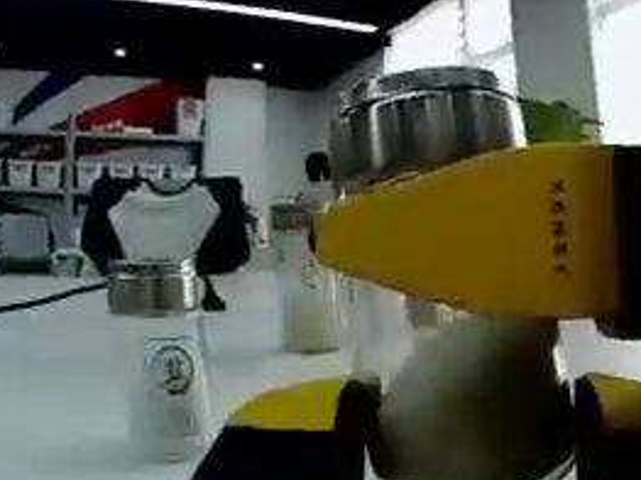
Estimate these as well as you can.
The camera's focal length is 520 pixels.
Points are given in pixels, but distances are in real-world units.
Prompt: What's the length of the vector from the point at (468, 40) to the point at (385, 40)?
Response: Approximately 128cm

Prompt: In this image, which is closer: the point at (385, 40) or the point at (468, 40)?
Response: The point at (468, 40)

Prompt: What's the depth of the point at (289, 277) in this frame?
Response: Approximately 42cm

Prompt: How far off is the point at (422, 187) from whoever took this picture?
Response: Approximately 7cm

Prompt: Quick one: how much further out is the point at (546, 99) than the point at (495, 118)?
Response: Approximately 268cm

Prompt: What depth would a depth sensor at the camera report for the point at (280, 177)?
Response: Approximately 545cm

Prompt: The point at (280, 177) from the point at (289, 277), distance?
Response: Approximately 510cm

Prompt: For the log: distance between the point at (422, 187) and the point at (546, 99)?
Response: Approximately 311cm

